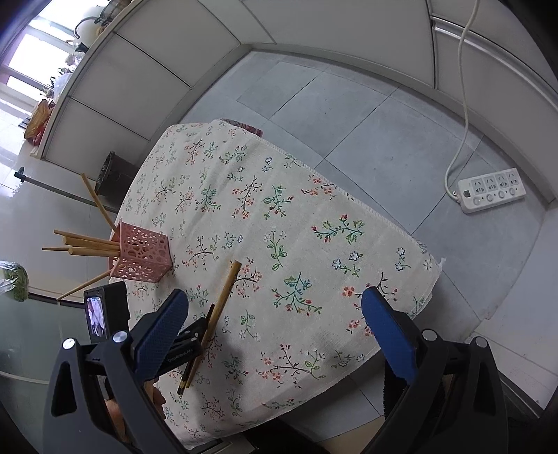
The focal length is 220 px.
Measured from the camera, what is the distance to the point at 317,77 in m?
0.648

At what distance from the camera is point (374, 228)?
0.201m

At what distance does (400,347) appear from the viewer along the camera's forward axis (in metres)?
0.065

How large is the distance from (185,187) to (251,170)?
0.526 feet

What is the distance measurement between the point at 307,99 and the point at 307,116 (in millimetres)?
88

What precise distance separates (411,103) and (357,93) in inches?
6.98

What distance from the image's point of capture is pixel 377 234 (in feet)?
0.646

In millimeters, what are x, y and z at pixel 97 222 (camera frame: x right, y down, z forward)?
(-931, -47, 838)

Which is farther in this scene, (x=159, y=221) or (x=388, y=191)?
(x=388, y=191)

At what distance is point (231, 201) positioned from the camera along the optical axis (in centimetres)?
30.2

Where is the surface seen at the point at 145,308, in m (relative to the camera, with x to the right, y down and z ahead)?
(-0.270, 0.160, 0.367)

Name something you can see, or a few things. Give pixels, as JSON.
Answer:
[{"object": "power strip", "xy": [492, 189]}]

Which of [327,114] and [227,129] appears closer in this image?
[227,129]

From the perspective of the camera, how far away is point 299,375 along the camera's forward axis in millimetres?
192

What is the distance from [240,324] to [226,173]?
21.9 cm

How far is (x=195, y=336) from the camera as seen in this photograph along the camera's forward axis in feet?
0.811

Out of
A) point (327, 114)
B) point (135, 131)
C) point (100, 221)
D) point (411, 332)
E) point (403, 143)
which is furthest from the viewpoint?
point (135, 131)

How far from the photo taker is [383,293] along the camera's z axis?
0.576 ft
